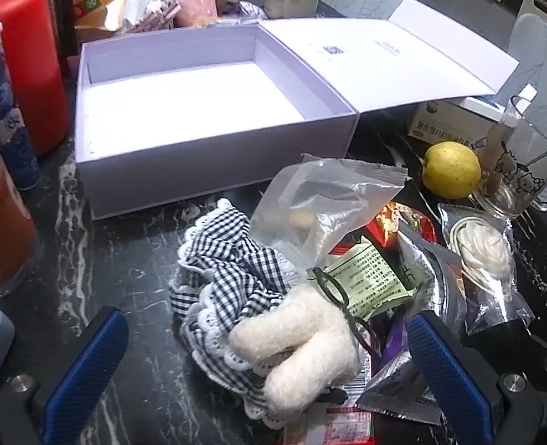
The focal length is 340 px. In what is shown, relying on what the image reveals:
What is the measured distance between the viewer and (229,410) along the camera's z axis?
0.553 feet

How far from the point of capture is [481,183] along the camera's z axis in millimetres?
300

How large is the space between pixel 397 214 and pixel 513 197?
5.95 inches

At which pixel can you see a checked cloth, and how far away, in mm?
(228,275), 151 mm

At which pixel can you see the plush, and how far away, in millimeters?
[317, 361], 125 millimeters

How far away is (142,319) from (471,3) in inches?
98.78

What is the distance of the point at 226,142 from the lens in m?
0.232

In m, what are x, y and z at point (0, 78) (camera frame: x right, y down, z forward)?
(-0.190, -0.099, 0.164)

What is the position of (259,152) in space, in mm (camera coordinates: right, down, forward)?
(-10, -53, 254)

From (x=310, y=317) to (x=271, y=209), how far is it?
0.201 feet

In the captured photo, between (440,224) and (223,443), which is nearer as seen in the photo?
(223,443)

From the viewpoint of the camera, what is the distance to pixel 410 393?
0.173m

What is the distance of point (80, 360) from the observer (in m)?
0.073

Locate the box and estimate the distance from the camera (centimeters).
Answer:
[211, 147], 23.1 centimeters

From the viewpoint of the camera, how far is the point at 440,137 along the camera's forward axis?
1.156 feet

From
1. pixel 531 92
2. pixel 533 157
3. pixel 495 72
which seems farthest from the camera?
pixel 495 72

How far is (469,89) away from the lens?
0.321 metres

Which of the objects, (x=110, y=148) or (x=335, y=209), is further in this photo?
(x=110, y=148)

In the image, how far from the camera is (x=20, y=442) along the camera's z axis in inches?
1.66

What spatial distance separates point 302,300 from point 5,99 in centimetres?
23.9
